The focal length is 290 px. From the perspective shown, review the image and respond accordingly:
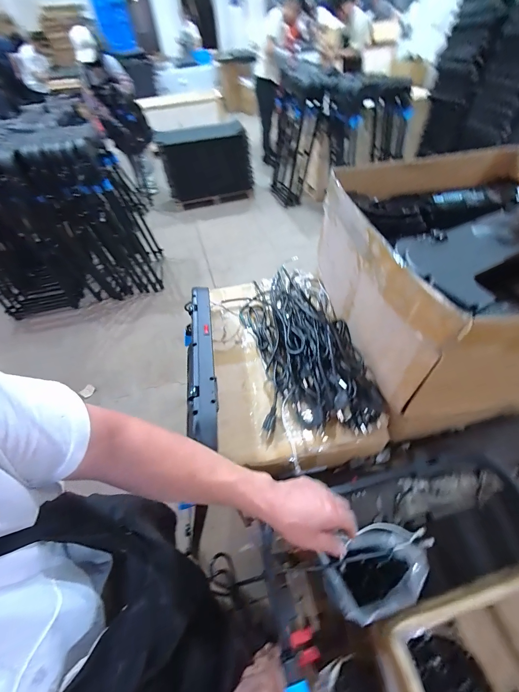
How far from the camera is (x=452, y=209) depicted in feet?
2.240

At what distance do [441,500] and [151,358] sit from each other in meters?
1.832

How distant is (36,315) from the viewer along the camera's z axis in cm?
236.2

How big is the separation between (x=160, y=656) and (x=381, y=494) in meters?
0.457

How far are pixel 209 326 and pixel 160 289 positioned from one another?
1.970 metres

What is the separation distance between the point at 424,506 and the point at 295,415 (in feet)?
1.019

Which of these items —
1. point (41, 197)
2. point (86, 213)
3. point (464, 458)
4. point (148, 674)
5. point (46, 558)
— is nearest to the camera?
point (46, 558)

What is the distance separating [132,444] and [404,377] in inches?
18.50

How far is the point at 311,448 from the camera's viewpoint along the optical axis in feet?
1.863

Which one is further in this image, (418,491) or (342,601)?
(418,491)

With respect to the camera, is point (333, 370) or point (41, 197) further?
point (41, 197)

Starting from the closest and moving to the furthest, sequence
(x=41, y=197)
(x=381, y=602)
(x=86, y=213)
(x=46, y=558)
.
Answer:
(x=46, y=558) → (x=381, y=602) → (x=41, y=197) → (x=86, y=213)

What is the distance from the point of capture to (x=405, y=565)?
548 millimetres

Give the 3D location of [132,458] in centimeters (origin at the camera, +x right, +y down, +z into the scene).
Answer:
(-16.6, 14.6, 38.0)

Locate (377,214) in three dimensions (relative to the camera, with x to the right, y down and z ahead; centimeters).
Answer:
(27.3, -30.3, 67.1)

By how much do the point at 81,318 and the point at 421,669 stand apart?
259.1 centimetres

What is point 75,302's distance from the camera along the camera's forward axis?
7.860 feet

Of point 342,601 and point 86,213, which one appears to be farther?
point 86,213

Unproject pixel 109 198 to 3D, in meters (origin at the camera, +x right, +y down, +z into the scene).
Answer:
(-1.060, -1.040, 2.055)

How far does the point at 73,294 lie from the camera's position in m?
2.414

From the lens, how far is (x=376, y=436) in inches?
22.31

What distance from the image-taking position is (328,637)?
1.927 ft

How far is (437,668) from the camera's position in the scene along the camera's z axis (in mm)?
509
